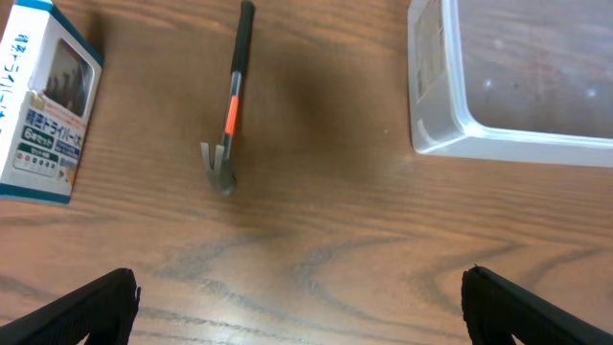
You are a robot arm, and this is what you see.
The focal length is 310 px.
Query: If a plan requires the black rounded tool handle at (237, 58) to be left of the gripper in the camera view, is that requirement met?
Result: yes
Query: Suppose the image is cut down the middle and the two halves trade places. Would the part of the blue-and-white box at (50, 60) then sit in the left-hand half?
Result: no
